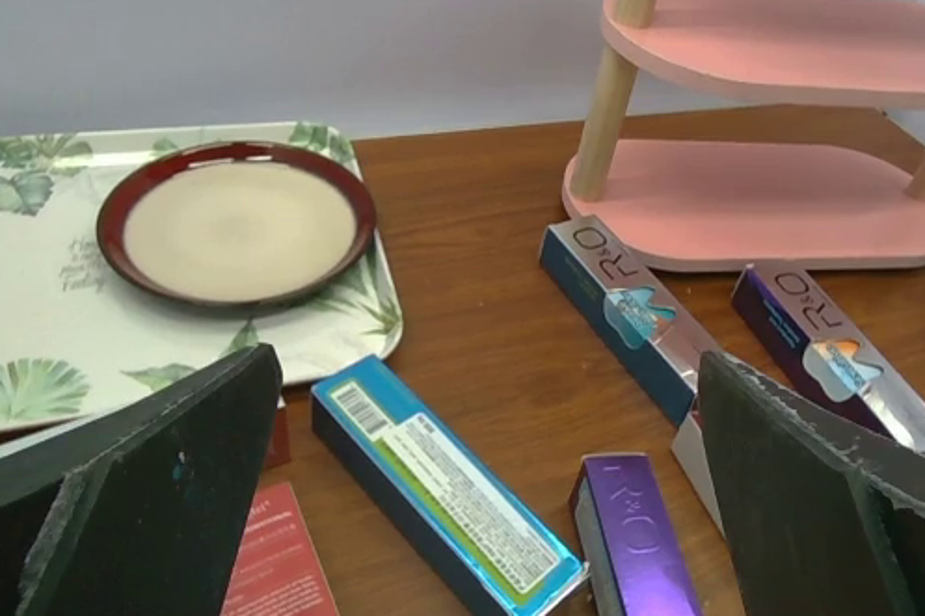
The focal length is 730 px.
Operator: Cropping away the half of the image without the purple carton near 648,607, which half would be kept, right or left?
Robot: right
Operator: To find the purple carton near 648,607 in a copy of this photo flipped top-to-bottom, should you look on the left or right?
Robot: right
